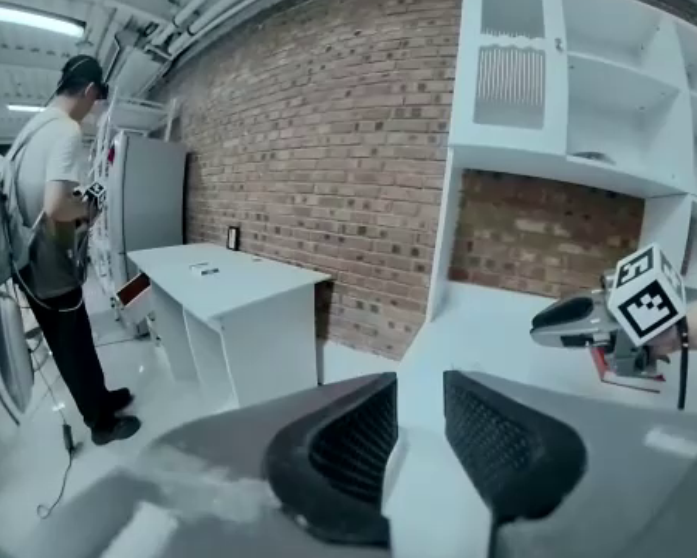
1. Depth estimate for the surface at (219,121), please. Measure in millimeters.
1454 mm
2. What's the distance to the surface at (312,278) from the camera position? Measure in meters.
1.092 m
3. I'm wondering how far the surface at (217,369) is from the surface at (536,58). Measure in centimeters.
162.9 cm
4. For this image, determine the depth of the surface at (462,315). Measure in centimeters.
70.9 cm
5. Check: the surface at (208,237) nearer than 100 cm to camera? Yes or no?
no
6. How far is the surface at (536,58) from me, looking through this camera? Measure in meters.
0.310 m
